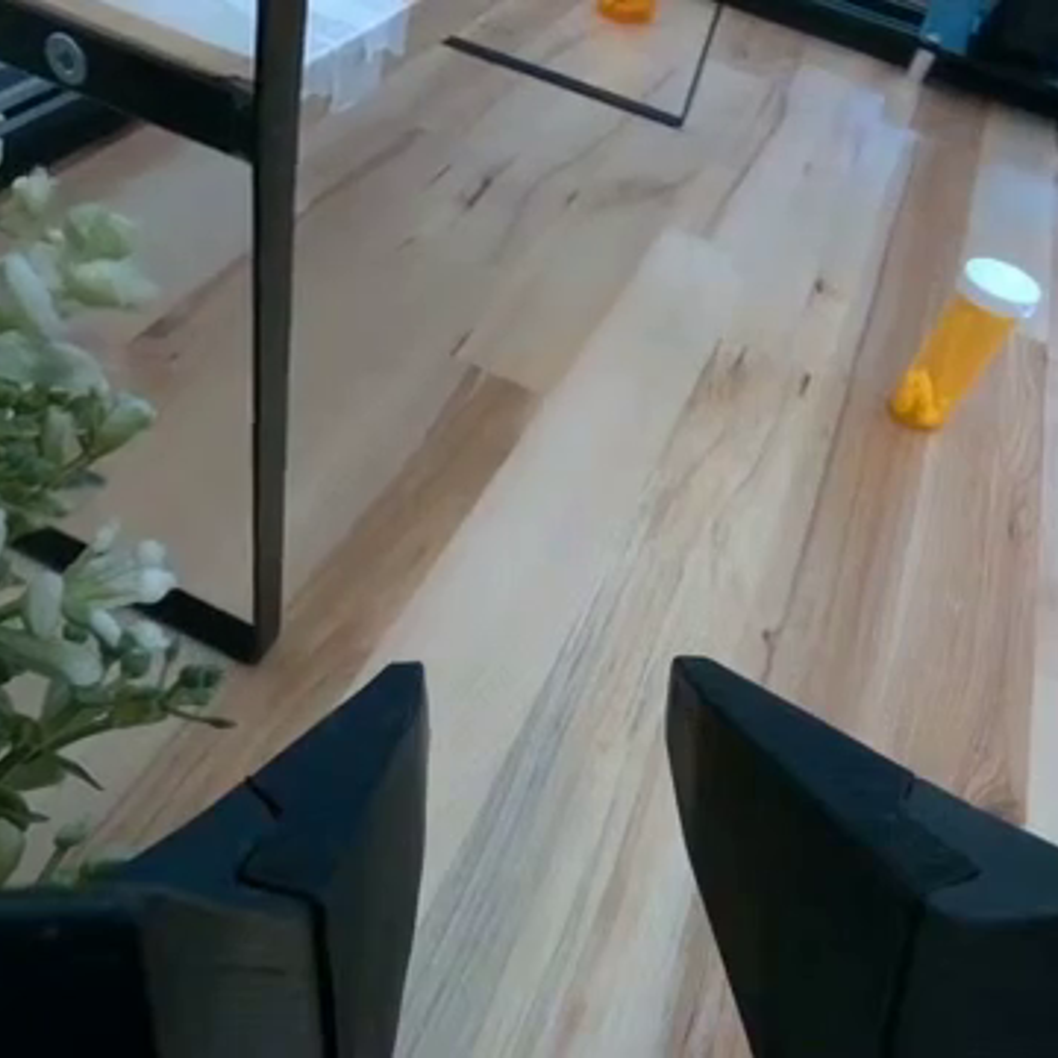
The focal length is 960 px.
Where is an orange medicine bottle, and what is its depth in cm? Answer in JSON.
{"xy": [994, 298], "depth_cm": 32.0}
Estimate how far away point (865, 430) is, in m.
0.358
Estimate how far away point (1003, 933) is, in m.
0.050
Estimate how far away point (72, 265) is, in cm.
10.7
